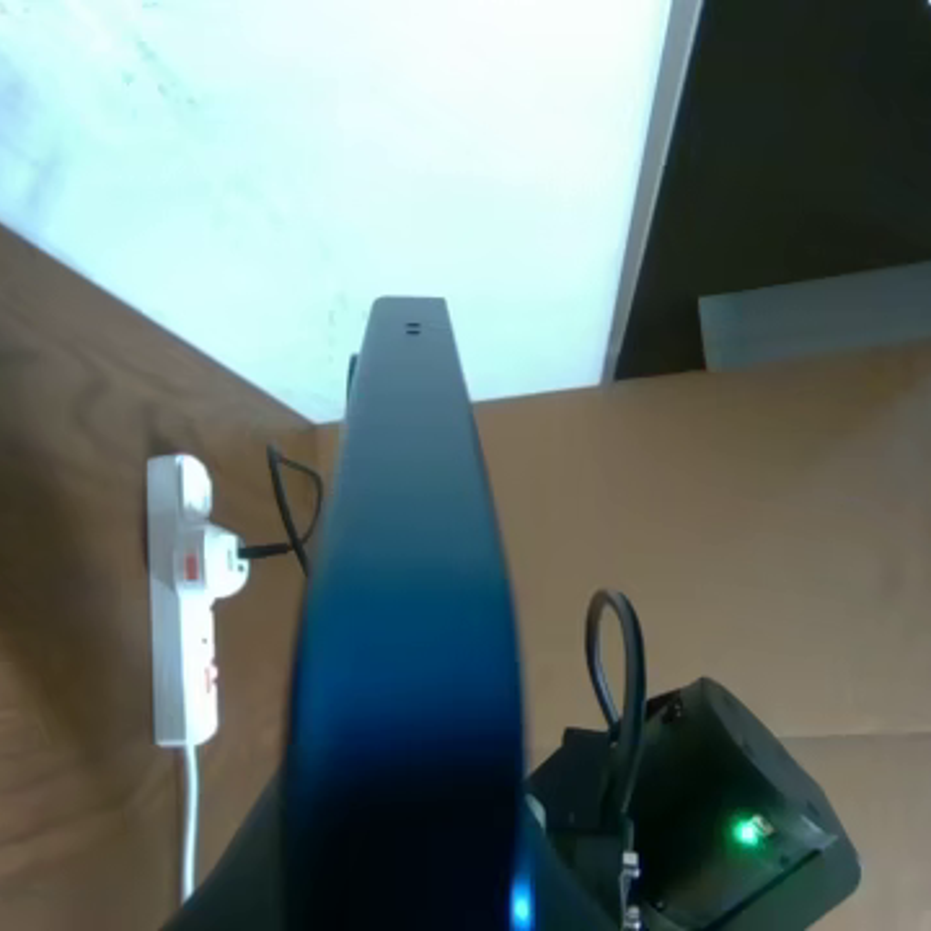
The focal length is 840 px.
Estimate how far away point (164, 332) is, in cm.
67.0
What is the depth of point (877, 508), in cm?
89.2
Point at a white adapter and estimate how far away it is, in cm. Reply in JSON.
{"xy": [200, 570], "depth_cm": 57.5}
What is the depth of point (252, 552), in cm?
63.0
